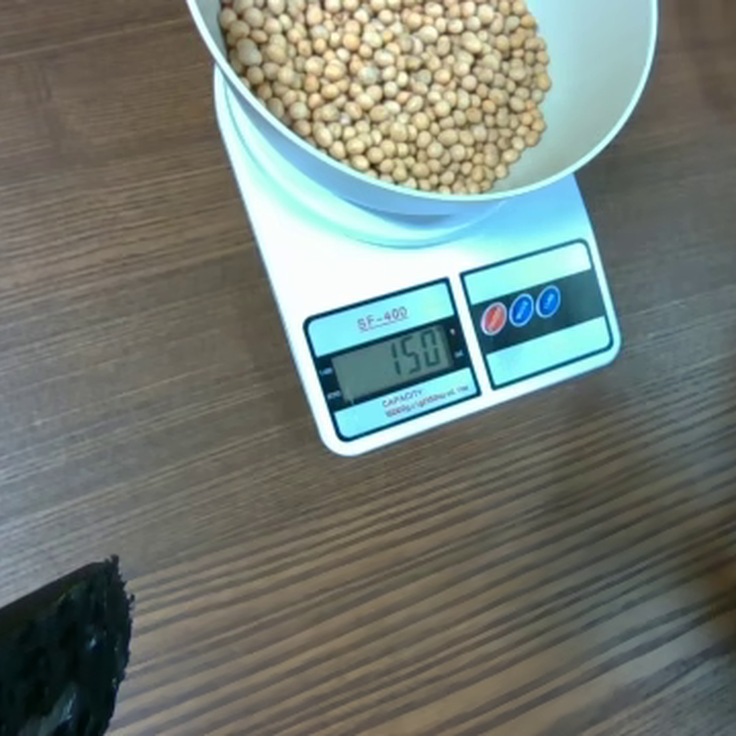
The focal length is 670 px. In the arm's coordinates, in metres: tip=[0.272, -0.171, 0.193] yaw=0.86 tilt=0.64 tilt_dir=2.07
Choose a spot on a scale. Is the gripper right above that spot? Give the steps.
Scale: at (438, 328)
Where the gripper would land: (329, 506)
Gap right in the picture ≈ 0.044 m
Gap up in the picture ≈ 0.080 m
Picture right, in the arm's axes = (cos(yaw), sin(yaw)) = (cos(0.86), sin(0.86)) = (0.652, 0.758)
Picture up, in the arm's axes = (-sin(yaw), cos(yaw)) = (-0.758, 0.652)
Move = gap right * picture right + gap up * picture up = 0.044 * (0.652, 0.758) + 0.080 * (-0.758, 0.652) = (-0.032, 0.086) m
Goal = tip + move = (0.272, -0.171) + (-0.032, 0.086) = (0.240, -0.085) m
Length of the move = sqrt((-0.032)^2 + 0.086^2) = 0.092 m
Lined up (within 0.02 m)? 0.092 >= 0.02, so no
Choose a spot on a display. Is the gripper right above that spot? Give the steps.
Display: at (405, 358)
Where the gripper would land: (329, 506)
Gap right in the picture ≈ 0.030 m
Gap up in the picture ≈ 0.065 m
Picture right, in the arm's axes = (cos(yaw), sin(yaw)) = (cos(0.86), sin(0.86)) = (0.652, 0.758)
Picture up, in the arm's axes = (-sin(yaw), cos(yaw)) = (-0.758, 0.652)
Move = gap right * picture right + gap up * picture up = 0.030 * (0.652, 0.758) + 0.065 * (-0.758, 0.652) = (-0.030, 0.065) m
Goal = tip + move = (0.272, -0.171) + (-0.030, 0.065) = (0.242, -0.106) m
Length of the move = sqrt((-0.030)^2 + 0.065^2) = 0.072 m
Lined up (within 0.02 m)? 0.072 >= 0.02, so no
